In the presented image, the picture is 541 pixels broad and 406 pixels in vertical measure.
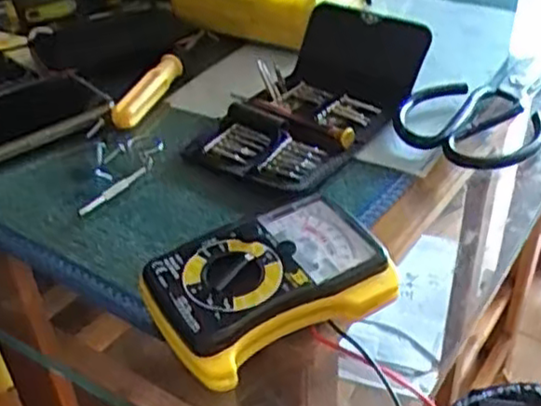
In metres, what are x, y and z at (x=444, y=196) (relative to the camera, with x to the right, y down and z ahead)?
(0.115, -0.005, 0.458)

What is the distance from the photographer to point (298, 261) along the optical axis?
352 millimetres

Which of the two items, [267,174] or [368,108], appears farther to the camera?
[368,108]

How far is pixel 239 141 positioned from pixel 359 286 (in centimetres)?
17.7

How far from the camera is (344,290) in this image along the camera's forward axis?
0.35m

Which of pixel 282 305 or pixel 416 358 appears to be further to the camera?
pixel 416 358

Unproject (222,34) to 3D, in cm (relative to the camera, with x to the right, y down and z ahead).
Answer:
(-4.1, -14.4, 61.0)

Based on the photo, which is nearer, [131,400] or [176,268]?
[176,268]

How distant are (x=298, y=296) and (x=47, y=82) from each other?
30.7 centimetres

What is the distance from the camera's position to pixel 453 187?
472mm

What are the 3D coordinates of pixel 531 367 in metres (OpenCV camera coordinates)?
(0.454, 0.287, 1.195)

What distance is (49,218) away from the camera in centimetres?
42.4

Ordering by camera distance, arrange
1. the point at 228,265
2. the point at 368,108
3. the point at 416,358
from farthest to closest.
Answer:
1. the point at 416,358
2. the point at 368,108
3. the point at 228,265

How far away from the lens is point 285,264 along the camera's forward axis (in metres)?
0.35

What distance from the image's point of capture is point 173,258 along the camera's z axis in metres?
0.35

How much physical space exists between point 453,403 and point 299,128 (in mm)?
508

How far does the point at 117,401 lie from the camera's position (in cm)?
100.4

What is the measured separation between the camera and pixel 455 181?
46.9 centimetres

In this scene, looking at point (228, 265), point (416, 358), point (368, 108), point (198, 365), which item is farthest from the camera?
point (416, 358)

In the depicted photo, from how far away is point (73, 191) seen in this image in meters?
0.45

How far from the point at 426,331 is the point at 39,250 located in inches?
33.37

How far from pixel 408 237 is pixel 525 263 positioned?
651 millimetres

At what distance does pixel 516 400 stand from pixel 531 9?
68.1 centimetres
